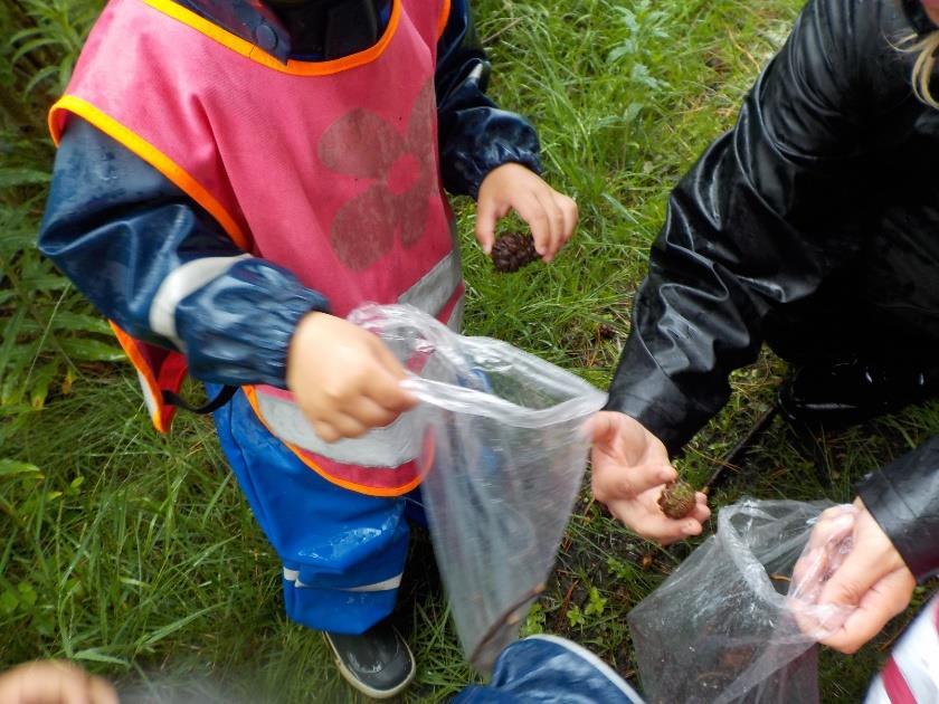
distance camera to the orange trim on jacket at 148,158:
1.010 metres
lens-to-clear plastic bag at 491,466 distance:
1.133 metres
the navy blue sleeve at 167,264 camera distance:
1.009 metres
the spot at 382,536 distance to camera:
1.358 metres
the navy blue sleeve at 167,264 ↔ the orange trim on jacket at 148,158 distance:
0.085 metres
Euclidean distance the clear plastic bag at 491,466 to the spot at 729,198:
0.395 metres
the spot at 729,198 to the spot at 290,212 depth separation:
0.197 metres
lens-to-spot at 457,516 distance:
1.178 metres
